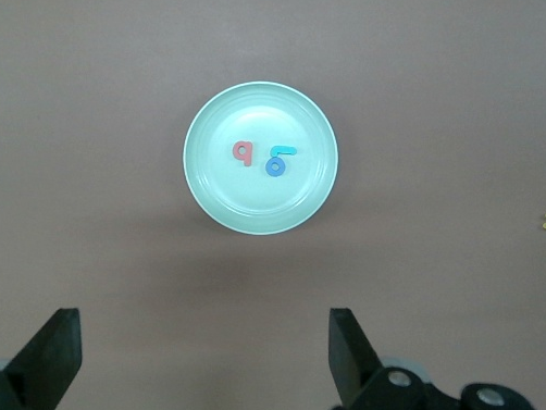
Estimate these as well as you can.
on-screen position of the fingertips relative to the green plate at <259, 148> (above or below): Below
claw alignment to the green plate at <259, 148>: Right: 1.8 in and up: 1.6 in
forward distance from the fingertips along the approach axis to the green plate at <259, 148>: 15.7 in
